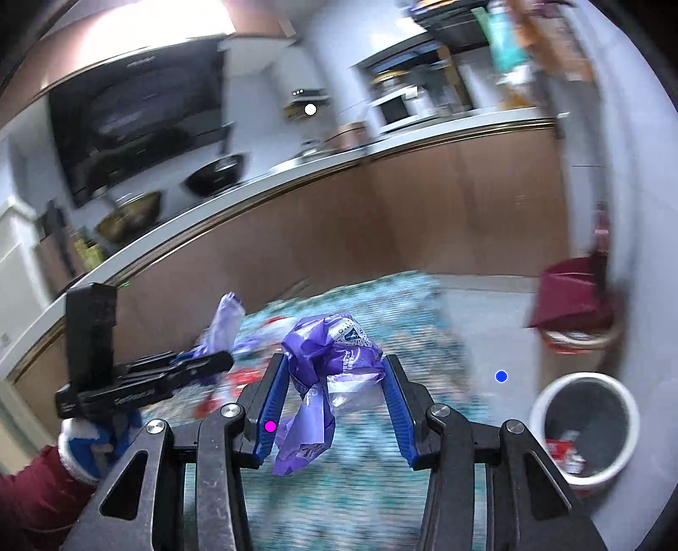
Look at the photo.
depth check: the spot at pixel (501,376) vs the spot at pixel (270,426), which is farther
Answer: the spot at pixel (501,376)
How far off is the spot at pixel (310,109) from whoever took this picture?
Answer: about 1.48 metres
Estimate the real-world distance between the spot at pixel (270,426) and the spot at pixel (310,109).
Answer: about 1.95 metres
